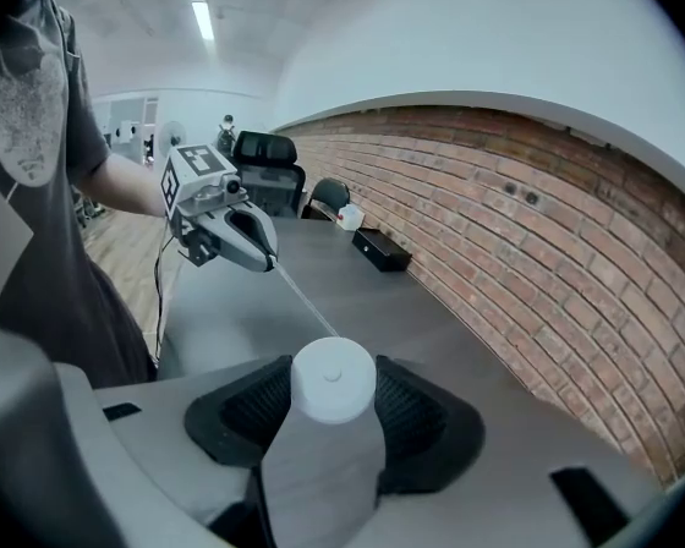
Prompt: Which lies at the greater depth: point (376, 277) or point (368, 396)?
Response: point (376, 277)

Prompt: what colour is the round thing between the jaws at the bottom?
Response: white

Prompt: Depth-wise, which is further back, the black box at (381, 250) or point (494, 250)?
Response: the black box at (381, 250)

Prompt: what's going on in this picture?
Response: a gripper holds a round object with a thin strip or cord running from it to a second gripper held by a person, over a table beside a brick wall.

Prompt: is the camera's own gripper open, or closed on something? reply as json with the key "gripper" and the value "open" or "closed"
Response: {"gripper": "closed"}

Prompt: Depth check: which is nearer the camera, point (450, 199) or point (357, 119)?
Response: point (450, 199)

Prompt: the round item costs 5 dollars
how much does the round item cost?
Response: it costs 5 dollars.

